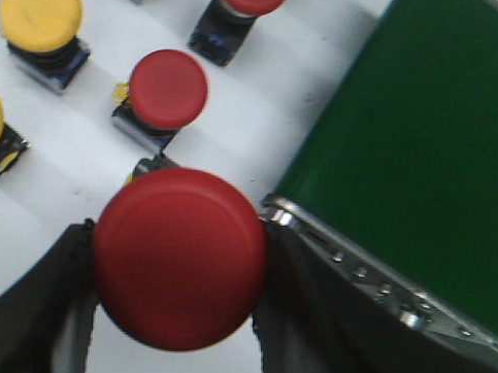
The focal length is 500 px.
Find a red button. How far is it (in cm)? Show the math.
Pixel: (180, 260)
Edges: (179, 167), (179, 351)
Apparent size = 351 - 167 = 184 px
Real size ≈ 4.0 cm
Depth = focal length * real size / apparent size = 500 * 4.0 / 184 = 10.9 cm
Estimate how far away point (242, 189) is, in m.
0.31
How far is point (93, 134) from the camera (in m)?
0.30
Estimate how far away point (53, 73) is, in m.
0.28
